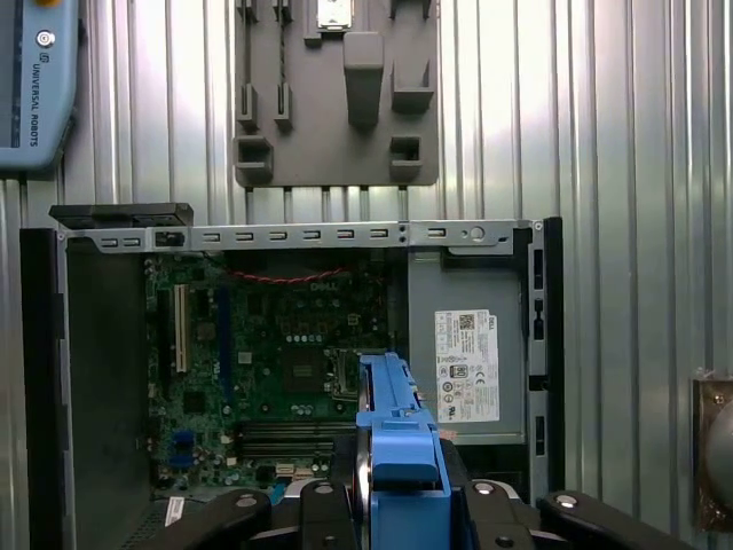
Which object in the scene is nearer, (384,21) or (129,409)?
(129,409)

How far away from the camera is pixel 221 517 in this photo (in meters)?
0.096

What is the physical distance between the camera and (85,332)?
0.330 meters

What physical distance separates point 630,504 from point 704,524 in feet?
0.242

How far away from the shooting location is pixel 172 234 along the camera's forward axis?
294 mm

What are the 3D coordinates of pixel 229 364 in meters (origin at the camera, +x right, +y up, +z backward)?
(-0.136, -0.083, -0.451)

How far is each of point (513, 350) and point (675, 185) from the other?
0.310m

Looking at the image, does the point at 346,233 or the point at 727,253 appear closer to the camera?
the point at 346,233

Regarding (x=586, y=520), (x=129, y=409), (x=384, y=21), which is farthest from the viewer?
(x=384, y=21)

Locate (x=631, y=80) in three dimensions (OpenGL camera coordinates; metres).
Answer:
(0.278, 0.210, -0.469)

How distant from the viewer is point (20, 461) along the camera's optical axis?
476 millimetres

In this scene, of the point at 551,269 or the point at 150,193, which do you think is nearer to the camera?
the point at 551,269

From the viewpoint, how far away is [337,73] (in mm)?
461

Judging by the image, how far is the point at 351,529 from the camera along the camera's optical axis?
0.091 metres

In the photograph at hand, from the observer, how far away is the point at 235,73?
0.456 metres

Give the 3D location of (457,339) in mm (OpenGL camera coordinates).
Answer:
(63, -40, -312)

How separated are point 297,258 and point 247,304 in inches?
6.43

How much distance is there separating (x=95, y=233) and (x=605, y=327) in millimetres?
471

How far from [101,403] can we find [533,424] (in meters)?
0.327

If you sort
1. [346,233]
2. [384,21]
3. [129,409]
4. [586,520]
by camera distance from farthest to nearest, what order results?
[384,21], [129,409], [346,233], [586,520]

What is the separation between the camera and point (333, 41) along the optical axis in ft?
1.508

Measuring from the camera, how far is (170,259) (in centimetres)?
45.2

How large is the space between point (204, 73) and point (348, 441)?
453mm
